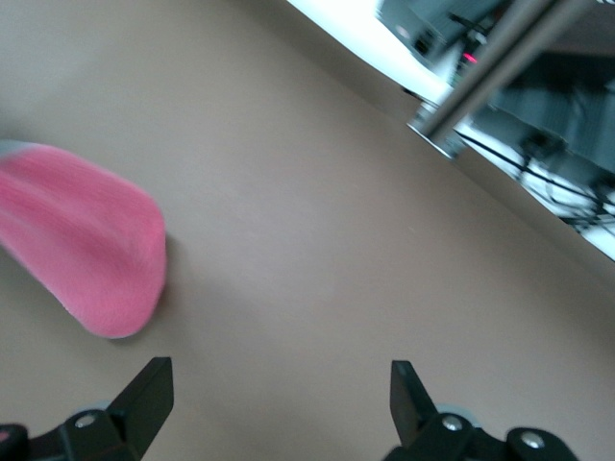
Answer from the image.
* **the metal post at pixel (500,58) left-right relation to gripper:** Right
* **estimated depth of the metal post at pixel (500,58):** 372 mm
